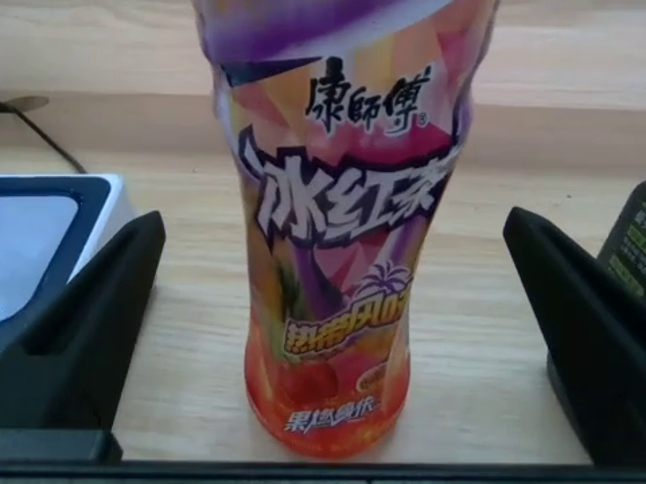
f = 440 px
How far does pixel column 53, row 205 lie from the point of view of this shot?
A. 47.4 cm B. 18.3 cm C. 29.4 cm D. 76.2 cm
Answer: B
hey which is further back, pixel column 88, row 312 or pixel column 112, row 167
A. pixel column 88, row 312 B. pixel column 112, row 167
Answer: B
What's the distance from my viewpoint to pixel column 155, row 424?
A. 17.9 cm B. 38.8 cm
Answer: A
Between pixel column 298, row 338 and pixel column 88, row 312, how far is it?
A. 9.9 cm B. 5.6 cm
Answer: B
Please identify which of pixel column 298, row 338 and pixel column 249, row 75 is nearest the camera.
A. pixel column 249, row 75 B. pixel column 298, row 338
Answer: A
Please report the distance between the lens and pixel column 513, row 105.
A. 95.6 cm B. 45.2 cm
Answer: B
